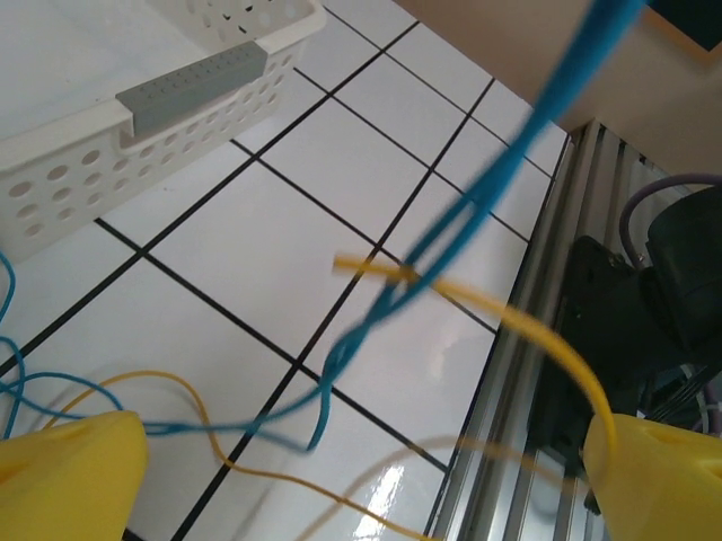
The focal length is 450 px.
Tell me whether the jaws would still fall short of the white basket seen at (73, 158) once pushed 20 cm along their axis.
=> No.
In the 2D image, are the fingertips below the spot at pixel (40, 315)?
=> Yes.
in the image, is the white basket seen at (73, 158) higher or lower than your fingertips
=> Higher.
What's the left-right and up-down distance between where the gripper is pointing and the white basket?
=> Left 11.4 cm and up 3.5 cm.
